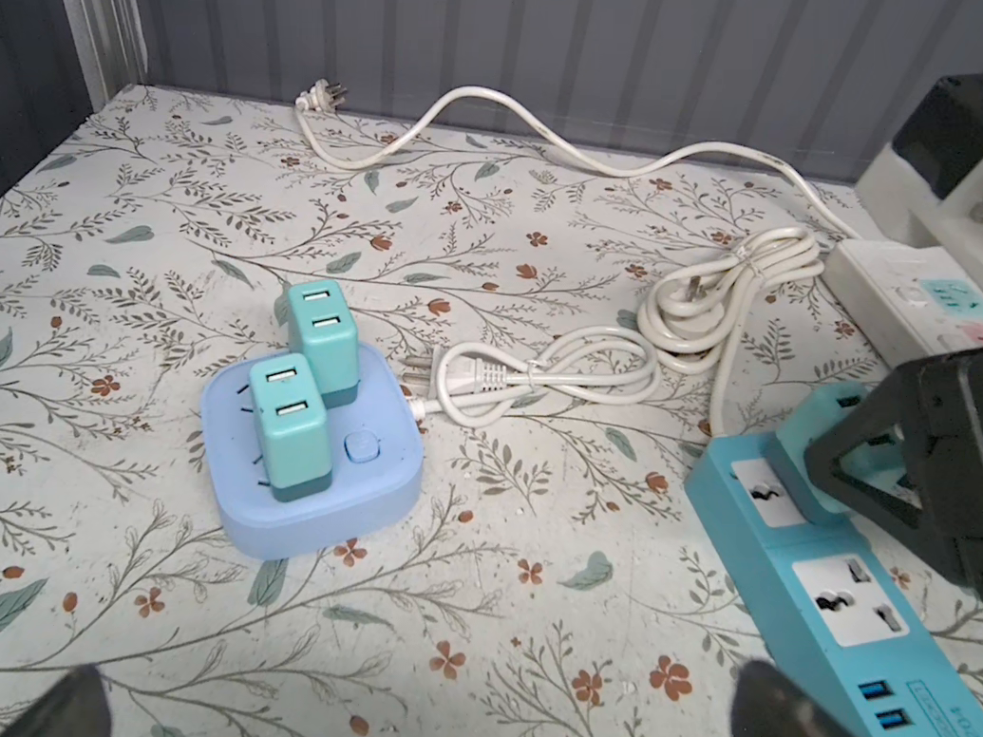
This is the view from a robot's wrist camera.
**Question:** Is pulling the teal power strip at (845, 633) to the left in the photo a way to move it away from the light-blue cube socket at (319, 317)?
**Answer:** no

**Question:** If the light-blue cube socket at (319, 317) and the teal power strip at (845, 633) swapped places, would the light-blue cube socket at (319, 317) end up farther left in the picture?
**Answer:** no

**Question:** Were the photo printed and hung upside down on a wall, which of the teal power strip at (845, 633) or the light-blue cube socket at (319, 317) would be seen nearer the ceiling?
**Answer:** the teal power strip

